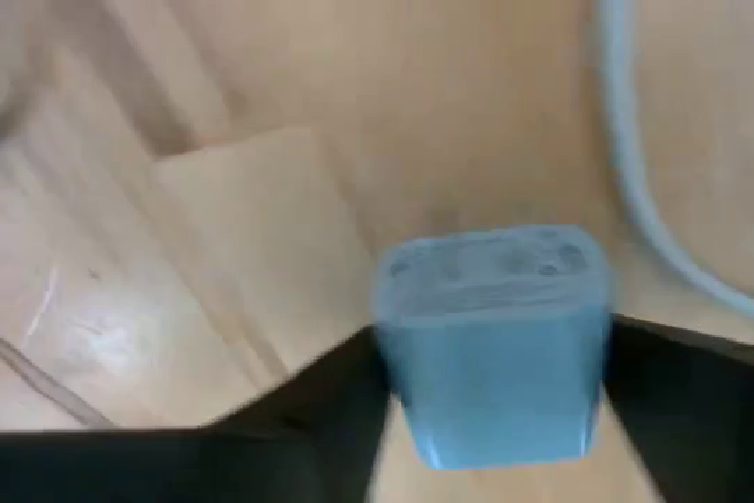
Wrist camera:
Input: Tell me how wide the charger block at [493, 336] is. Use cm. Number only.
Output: 4.3
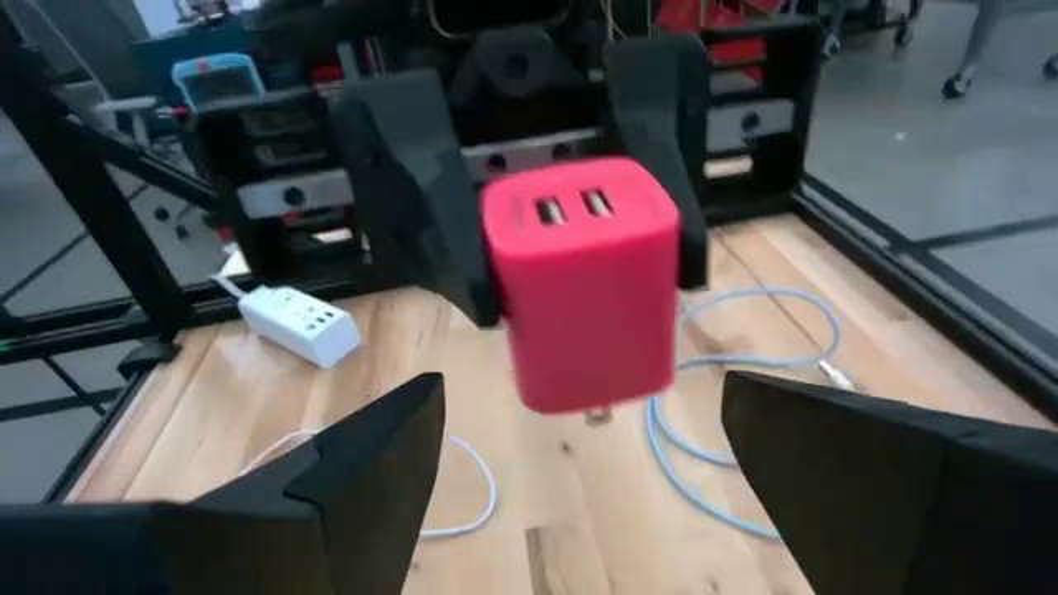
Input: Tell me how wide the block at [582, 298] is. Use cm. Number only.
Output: 3.1
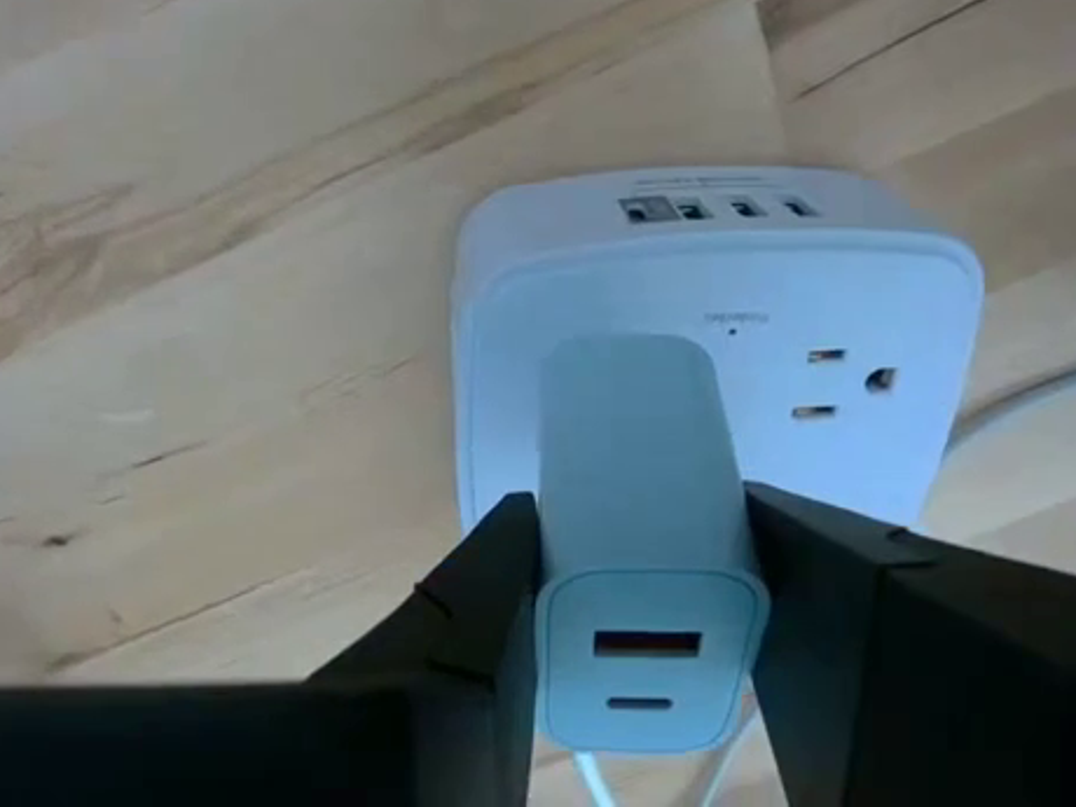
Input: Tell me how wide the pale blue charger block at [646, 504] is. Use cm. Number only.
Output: 2.4
